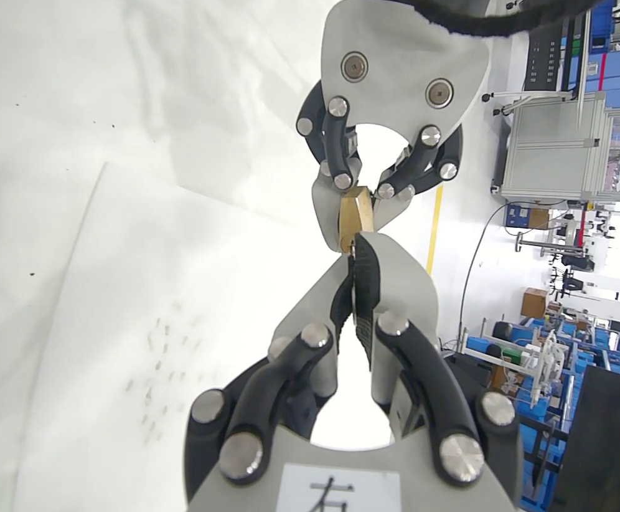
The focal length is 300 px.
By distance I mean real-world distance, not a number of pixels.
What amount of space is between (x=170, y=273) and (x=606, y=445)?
8.406 ft

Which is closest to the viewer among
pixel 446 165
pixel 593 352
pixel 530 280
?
pixel 446 165

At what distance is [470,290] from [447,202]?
1.173 meters

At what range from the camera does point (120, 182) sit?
223 mm

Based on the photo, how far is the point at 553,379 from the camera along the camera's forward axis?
2.343m

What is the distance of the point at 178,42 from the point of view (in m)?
0.228

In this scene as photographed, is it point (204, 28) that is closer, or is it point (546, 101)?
point (204, 28)

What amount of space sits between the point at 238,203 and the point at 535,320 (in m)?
6.437

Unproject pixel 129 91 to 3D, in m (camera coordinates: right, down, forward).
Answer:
(-0.128, -0.118, 0.216)

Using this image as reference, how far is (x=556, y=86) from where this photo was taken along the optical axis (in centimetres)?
207.7

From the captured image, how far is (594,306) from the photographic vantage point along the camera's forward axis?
490.2cm

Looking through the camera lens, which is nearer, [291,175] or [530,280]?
[291,175]

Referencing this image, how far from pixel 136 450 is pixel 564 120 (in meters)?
3.546

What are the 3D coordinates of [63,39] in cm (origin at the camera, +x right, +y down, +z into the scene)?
(-15.9, -13.8, 18.7)

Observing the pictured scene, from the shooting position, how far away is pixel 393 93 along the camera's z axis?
0.133 metres

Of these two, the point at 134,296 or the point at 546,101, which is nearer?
the point at 134,296

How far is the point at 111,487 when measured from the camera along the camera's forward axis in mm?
246

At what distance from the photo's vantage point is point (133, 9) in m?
0.206

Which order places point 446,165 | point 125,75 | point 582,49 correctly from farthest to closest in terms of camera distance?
point 582,49 > point 125,75 > point 446,165

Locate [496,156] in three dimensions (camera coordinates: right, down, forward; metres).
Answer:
(1.903, -1.021, 2.765)

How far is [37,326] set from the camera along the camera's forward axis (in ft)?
0.675

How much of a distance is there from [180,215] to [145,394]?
5.98 inches

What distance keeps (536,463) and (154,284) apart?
2690 millimetres
